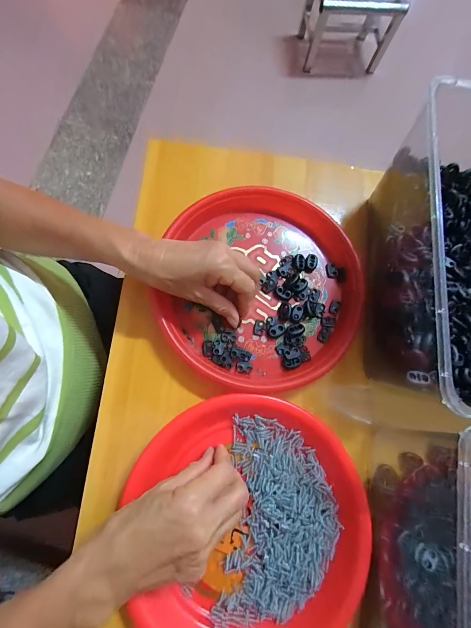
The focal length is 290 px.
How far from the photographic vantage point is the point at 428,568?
0.276 m

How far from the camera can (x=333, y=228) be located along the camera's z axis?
0.363 meters

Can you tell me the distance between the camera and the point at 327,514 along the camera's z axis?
303 mm

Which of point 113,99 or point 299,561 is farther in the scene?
point 113,99

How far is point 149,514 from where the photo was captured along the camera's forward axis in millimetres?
229

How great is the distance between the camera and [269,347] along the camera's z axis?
33.9cm

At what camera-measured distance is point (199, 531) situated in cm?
22.3

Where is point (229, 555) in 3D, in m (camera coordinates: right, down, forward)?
(-0.006, 0.232, 0.293)

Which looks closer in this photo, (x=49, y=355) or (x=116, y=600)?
(x=116, y=600)

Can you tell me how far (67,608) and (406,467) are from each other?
31.8cm

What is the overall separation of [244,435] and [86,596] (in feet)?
0.547

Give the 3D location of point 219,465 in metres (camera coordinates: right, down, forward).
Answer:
(-0.014, 0.132, 0.262)

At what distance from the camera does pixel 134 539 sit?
223mm

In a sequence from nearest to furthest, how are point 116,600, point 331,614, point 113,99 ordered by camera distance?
1. point 116,600
2. point 331,614
3. point 113,99

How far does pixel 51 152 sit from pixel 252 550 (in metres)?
1.144

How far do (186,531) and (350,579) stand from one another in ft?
0.583

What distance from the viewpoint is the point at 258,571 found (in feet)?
0.952

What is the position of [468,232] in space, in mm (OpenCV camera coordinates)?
(279, -99, 349)

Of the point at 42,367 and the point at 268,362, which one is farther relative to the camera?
the point at 268,362

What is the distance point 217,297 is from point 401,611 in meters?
0.322

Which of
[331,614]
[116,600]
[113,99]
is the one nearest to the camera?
[116,600]

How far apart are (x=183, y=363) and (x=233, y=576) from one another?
0.205m

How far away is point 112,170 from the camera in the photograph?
3.033 feet
